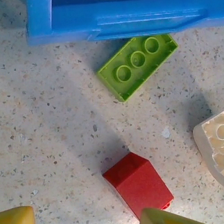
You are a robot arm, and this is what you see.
Is the closest approach of the TCP's axis to the red lego seen at column 139, row 184 within 3 cm? no
how far do the fingers have to go forward to get to the red lego seen at column 139, row 184
Report lengths in centimetres. Leave out the unit. 8.7
